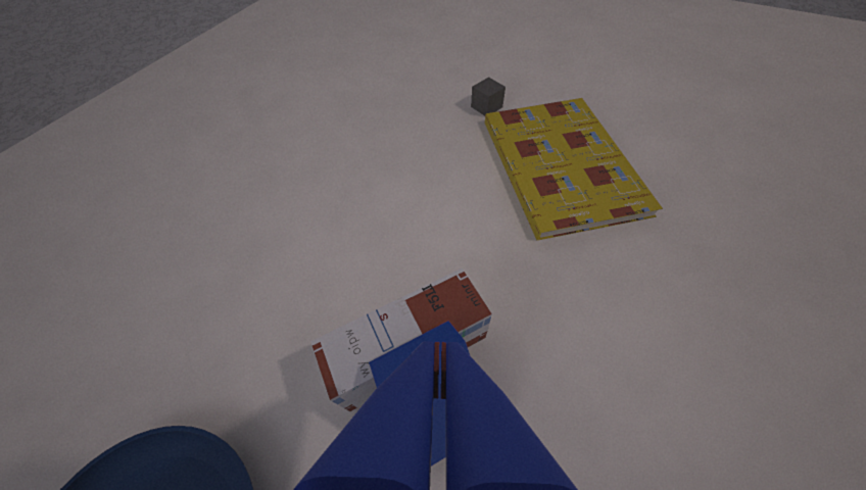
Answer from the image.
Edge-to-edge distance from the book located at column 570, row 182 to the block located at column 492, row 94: 0.9 cm
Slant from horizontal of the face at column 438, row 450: 54°
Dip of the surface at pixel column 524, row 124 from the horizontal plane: 0°
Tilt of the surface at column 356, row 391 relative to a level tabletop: 89°
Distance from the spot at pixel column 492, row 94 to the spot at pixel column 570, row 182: 14.0 cm
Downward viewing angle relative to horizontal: 57°
